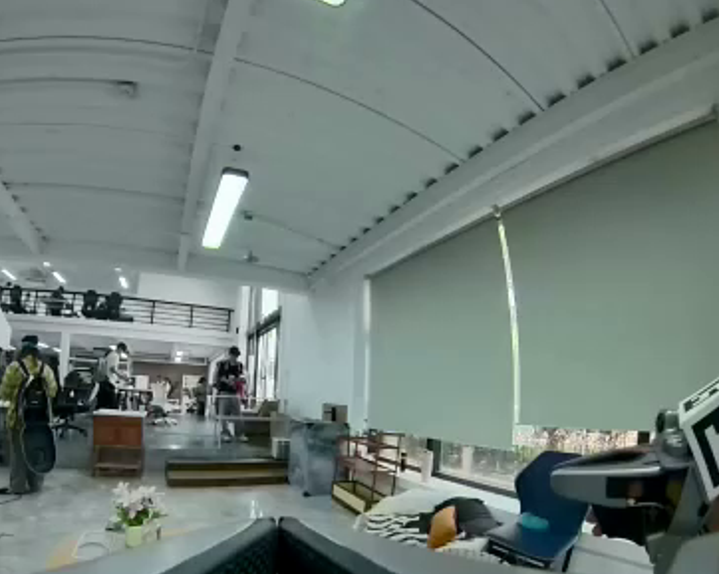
1. In three-dimensional space, how far apart are the spot at (233, 143) and the spot at (54, 543)? (in feet)
around 10.1 feet
2. Determine whether the spot at (92, 136) is positioned at a distance of less than 3 feet from the camera. Return a boolean.
false
3. Find the depth of the spot at (233, 143). (in feet)
around 7.0 feet
4. I'd like to know which is nearer the camera: the spot at (257, 483) or the spot at (348, 513).
the spot at (348, 513)
